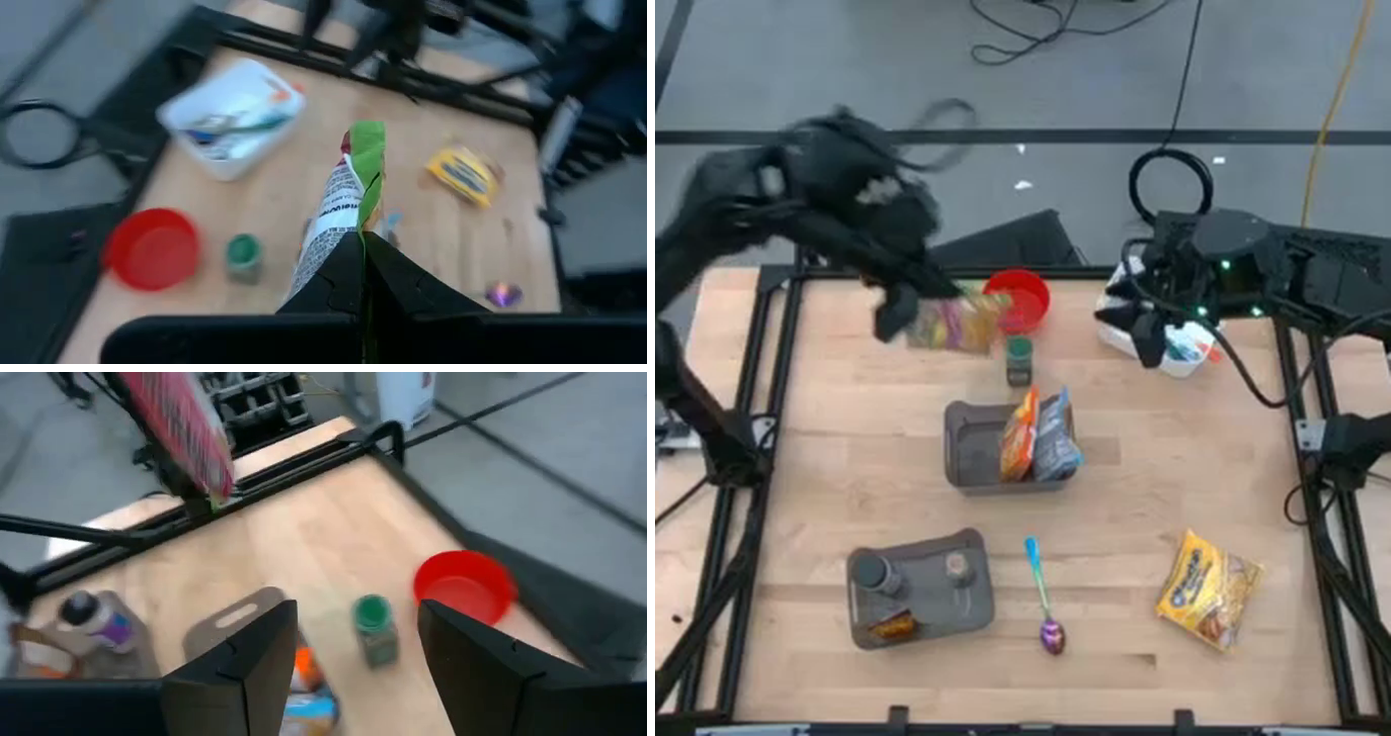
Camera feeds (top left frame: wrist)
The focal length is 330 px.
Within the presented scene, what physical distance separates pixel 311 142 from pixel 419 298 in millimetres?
567

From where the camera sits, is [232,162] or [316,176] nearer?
[232,162]

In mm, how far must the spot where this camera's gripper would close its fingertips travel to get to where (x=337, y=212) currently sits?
12

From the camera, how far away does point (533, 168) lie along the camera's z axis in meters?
0.69

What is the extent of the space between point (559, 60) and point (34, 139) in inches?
67.10

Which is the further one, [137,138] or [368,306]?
[137,138]

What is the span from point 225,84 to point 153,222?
10.12 inches

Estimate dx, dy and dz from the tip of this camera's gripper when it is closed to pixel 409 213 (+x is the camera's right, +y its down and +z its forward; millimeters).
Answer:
(140, 32, 477)

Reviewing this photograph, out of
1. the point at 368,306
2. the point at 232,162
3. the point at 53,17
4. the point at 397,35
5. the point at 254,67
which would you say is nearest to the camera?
the point at 368,306

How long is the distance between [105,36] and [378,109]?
160.4 centimetres

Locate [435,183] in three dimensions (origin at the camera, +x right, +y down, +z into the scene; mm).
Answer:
(211, -4, 627)

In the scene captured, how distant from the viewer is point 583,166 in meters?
0.80

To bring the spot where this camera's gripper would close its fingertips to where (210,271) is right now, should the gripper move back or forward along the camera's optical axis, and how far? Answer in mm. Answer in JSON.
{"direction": "forward", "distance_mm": 372}

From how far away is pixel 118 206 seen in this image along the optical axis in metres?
0.48

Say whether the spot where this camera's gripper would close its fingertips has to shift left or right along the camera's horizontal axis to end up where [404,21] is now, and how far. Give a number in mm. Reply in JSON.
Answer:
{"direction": "right", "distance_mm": 54}

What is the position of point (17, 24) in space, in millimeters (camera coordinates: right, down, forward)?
(-1482, -772, 1563)

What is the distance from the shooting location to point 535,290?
1.837 feet

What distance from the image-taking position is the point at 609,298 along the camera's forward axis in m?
0.82

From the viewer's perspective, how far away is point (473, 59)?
0.82m

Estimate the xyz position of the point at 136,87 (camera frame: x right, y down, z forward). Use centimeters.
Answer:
(-41.4, -21.3, 70.7)

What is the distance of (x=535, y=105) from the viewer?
0.74m

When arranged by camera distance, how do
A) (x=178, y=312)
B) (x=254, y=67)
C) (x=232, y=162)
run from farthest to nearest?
1. (x=254, y=67)
2. (x=232, y=162)
3. (x=178, y=312)

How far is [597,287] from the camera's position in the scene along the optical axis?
85.0 centimetres

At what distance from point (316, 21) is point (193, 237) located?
0.35 metres

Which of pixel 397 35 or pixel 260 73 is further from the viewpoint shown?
pixel 260 73

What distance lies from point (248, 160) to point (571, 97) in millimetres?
647

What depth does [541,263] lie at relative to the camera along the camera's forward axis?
588 mm
